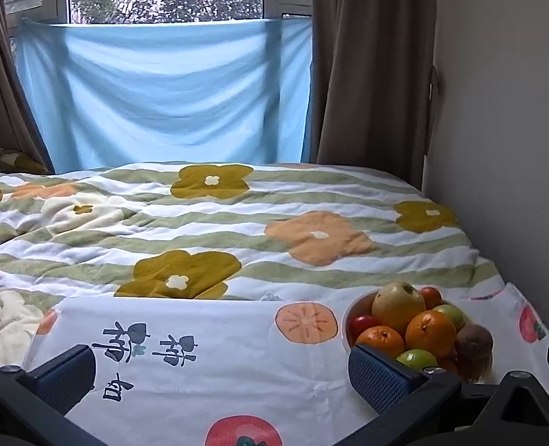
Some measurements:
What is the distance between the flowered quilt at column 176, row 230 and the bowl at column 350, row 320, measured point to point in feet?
2 feet.

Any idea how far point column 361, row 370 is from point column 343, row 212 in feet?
4 feet.

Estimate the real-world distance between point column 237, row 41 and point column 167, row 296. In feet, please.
4 feet.

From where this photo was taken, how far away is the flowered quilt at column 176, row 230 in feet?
4 feet.

